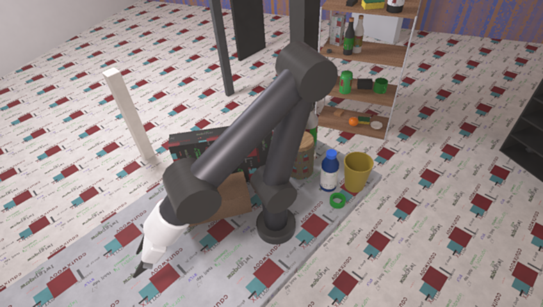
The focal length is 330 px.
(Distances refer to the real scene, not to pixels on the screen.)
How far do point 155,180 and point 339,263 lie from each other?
1.32 meters

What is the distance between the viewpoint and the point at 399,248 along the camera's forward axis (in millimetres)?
1793

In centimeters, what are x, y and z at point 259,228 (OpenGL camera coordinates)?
(-3.5, -20.8, -90.4)

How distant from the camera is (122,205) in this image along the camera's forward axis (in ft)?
6.92

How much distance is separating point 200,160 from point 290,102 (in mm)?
198

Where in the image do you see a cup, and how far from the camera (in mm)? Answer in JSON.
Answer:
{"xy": [357, 164], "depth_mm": 1021}

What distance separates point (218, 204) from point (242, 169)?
42.5 centimetres

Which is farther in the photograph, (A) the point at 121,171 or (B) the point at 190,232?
(A) the point at 121,171

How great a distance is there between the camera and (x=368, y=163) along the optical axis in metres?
0.99

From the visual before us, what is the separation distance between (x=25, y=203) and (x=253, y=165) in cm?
196.6

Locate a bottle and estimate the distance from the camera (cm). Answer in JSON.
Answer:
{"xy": [329, 171], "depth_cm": 95.9}

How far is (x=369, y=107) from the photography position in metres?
2.70

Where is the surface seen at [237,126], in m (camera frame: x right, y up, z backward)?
(-0.061, 0.048, -0.595)

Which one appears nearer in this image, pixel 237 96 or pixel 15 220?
pixel 15 220

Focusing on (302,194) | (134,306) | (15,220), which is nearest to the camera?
(134,306)

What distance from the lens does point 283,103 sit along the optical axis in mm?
600

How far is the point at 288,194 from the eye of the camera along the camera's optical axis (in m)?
0.78

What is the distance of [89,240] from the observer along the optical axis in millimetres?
947

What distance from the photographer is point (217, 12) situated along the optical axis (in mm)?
2415
